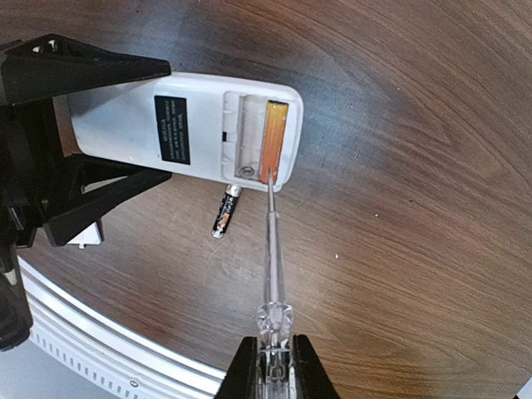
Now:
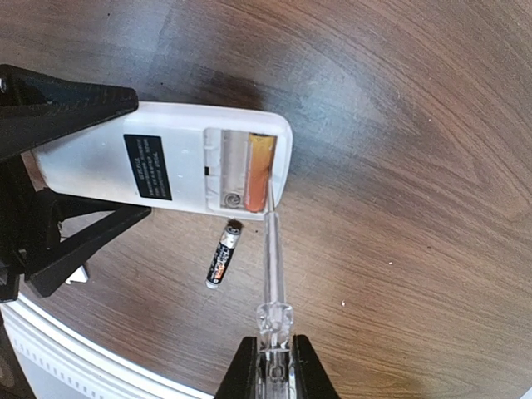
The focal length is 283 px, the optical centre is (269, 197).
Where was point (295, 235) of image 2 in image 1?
[290, 187]
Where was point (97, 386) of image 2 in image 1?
[99, 365]
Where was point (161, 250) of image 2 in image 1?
[173, 206]
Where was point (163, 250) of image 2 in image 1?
[174, 206]
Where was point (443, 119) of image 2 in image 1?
[410, 88]
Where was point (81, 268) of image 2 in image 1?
[96, 229]
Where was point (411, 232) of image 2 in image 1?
[392, 185]
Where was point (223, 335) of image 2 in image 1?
[226, 293]
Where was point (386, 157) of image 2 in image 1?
[364, 119]
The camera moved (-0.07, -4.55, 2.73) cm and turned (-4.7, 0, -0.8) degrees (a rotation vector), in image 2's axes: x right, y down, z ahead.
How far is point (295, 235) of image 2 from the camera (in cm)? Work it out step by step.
Same point in image 1: (290, 187)
Lens distortion: small
Without the rotation = (290, 187) rotated by (4.7, 0, 0.8) degrees = (290, 164)
Shift in y = 164 - 235 = -71 px
Pixels from centre = 164 - 197 = -33 px
Depth = (focal length * move down - pixels from centre * move ahead) / shift = (283 * (-4.55) - (-33) * 2.73) / (-71) = (-1287.65 - (-90.09)) / (-71) = -1197.56 / (-71) = 16.9 cm
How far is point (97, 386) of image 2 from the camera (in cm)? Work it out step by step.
Same point in image 1: (99, 365)
Lens distortion: too large to triangulate
Depth by eye ~ 22.7 cm
